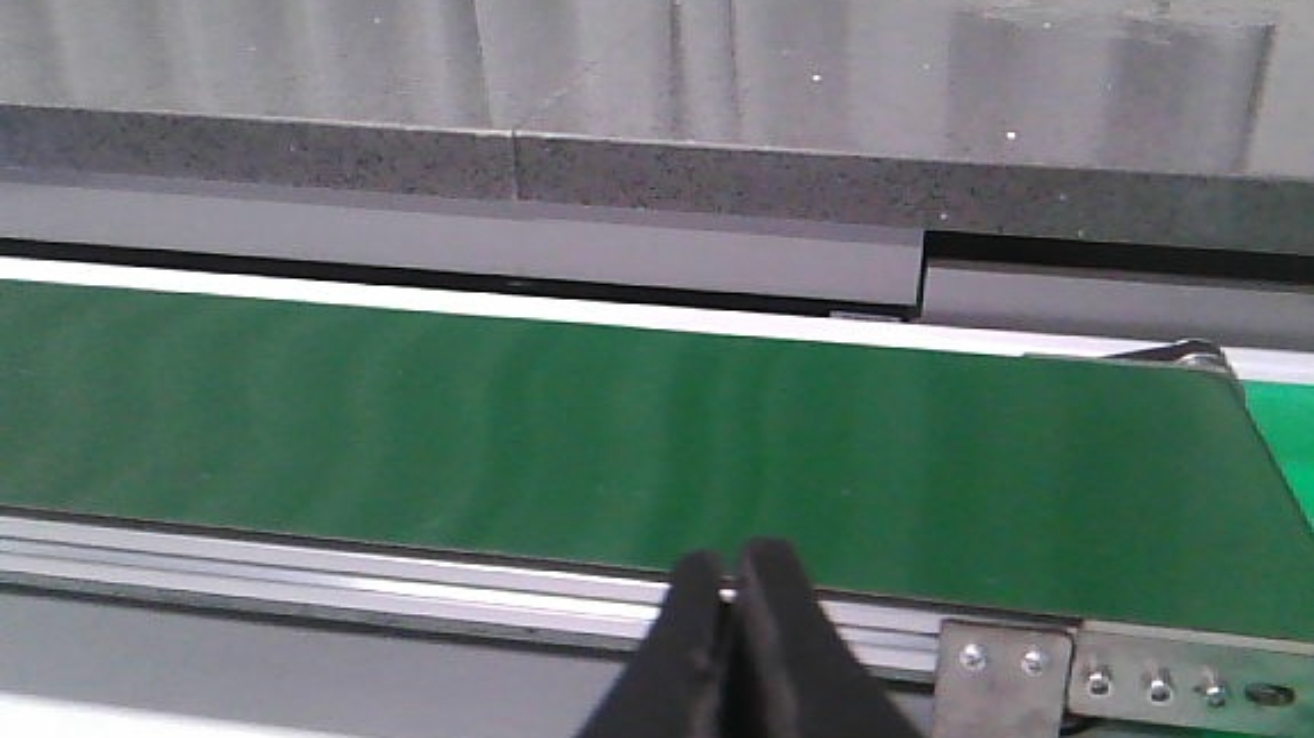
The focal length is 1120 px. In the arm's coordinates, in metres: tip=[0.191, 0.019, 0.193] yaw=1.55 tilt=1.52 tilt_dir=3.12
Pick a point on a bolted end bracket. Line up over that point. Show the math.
Bolted end bracket: pixel (1002, 677)
Where the gripper would land: below the image
Error right in the image ≈ 0.073 m
Error up in the image ≈ 0.144 m
Image right, in the arm's axes = (cos(yaw), sin(yaw)) = (cos(1.55), sin(1.55)) = (0.021, 1.000)
Image up, in the arm's axes = (-sin(yaw), cos(yaw)) = (-1.000, 0.021)
Move = error right · image right + error up · image up = 0.073 · (0.021, 1.000) + 0.144 · (-1.000, 0.021) = (-0.142, 0.076) m
Goal = tip + move = (0.191, 0.019) + (-0.142, 0.076) = (0.049, 0.095) m
Distance to move = √((-0.142)² + 0.076²) = 0.161 m
Lined up already (within 0.02 m)? 0.161 ≥ 0.02, so no
